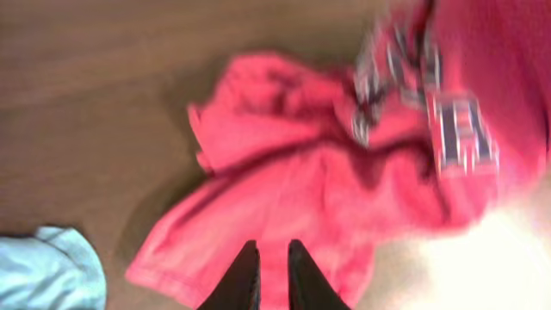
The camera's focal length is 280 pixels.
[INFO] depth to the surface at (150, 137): 300 mm
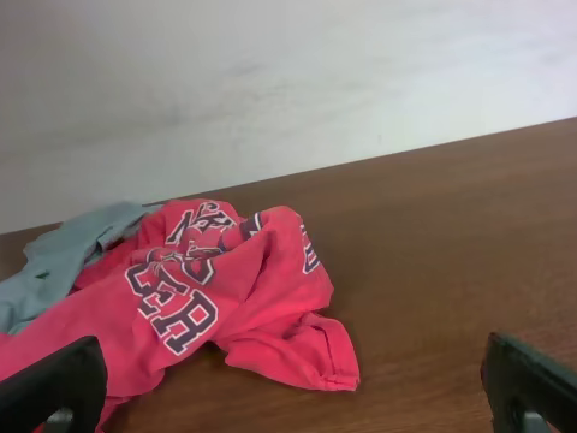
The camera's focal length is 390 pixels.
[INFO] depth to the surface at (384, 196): 500 mm
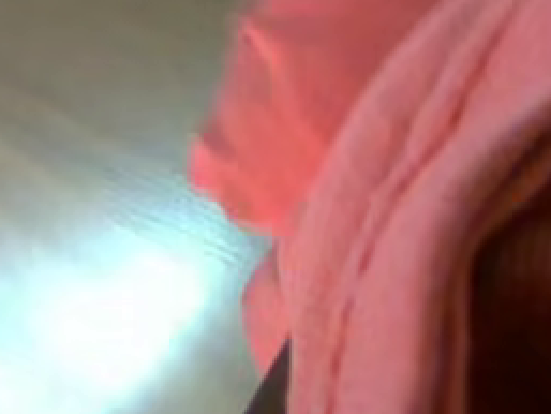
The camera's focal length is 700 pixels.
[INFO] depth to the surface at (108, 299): 404 mm
